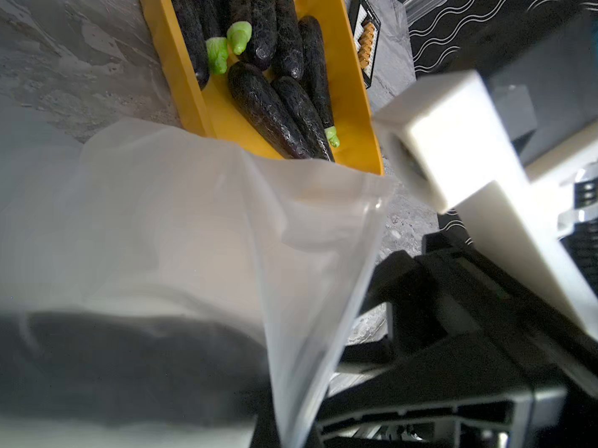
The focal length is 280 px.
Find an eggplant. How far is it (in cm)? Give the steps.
Location: (270, 113)
Edge pixels: (251, 125), (282, 104)
Apparent size = √((282 − 251)² + (125 − 104)²) = 37 px
Physical size ≈ 4.0 cm
Depth = focal length × physical size / apparent size = 280 × 4.0 / 37 = 30.3 cm
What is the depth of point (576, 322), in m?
0.10
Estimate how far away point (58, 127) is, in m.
0.21
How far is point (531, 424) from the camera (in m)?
0.09
